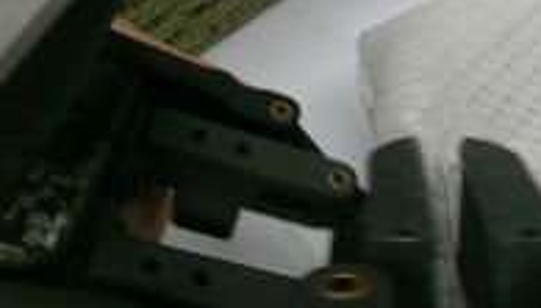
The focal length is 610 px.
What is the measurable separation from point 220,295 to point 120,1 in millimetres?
56

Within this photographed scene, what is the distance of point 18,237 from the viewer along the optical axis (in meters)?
0.101

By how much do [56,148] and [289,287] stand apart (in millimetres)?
51

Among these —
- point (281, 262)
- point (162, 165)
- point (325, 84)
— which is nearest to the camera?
point (162, 165)

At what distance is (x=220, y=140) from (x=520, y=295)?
7.3 cm

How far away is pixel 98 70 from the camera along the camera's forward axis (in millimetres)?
123

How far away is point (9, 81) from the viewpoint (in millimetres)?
79

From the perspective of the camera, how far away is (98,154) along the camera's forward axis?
110 mm

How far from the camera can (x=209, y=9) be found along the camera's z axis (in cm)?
27.7

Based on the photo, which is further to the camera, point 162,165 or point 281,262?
point 281,262

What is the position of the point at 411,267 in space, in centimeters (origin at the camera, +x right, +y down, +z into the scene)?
(2.0, 1.6, 8.5)

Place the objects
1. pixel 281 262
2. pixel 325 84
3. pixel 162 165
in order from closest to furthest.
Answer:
1. pixel 162 165
2. pixel 281 262
3. pixel 325 84

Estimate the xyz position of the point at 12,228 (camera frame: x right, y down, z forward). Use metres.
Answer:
(-0.038, 0.011, 0.101)

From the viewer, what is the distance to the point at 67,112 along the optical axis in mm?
113

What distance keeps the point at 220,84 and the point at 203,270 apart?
44 mm

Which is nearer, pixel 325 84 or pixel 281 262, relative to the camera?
pixel 281 262

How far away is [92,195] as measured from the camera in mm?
109

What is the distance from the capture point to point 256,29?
29.2cm

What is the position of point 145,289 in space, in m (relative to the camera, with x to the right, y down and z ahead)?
(-0.020, 0.022, 0.104)

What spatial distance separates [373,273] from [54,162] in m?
0.058

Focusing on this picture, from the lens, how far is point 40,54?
0.270 ft
